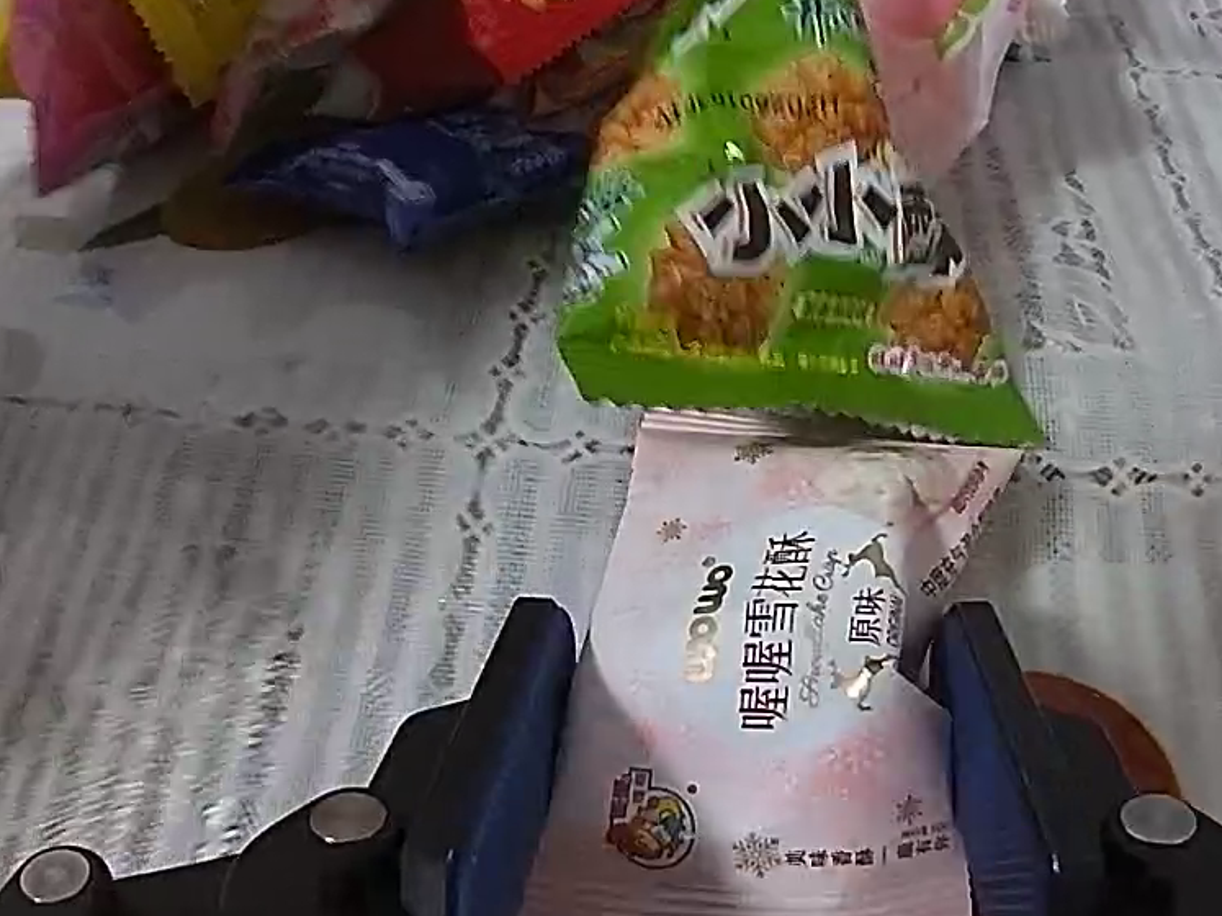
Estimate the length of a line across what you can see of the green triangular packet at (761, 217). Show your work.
Actual size ≈ 4.8 cm
Edge pixels: (568, 295), (903, 160)
Apparent size = sqrt((903 - 568)^2 + (295 - 160)^2) = 361 px
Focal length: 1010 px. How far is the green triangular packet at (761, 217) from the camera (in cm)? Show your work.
Depth = focal length * actual size / apparent size = 1010 * 4.8 / 361 = 13.4 cm
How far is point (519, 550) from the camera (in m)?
0.142
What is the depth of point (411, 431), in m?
0.155
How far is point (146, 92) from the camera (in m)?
0.183
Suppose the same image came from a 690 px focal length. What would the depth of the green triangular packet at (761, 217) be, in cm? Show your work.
Depth = focal length * actual size / apparent size = 690 * 4.8 / 361 = 9.2 cm
